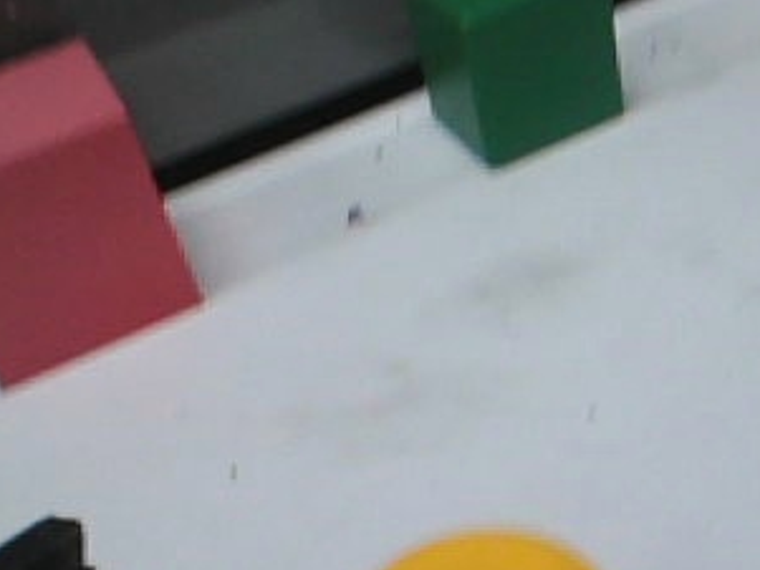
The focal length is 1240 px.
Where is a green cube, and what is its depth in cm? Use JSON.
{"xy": [508, 8], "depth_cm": 35.6}
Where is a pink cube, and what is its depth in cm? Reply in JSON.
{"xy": [21, 172], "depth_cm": 31.4}
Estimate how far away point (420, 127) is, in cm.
41.5
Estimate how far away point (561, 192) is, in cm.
36.7
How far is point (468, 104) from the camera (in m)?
0.374
